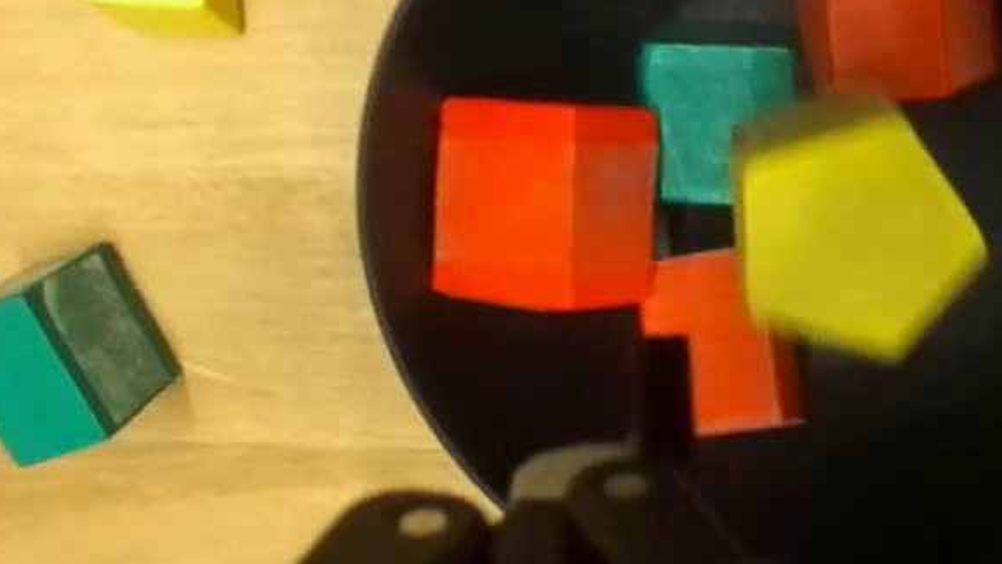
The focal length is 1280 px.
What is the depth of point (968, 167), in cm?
28.2
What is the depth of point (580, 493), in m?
0.122
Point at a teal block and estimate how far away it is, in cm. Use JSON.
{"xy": [58, 352], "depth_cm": 29.1}
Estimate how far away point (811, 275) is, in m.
0.225
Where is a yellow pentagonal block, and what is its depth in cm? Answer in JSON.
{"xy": [855, 227], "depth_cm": 22.1}
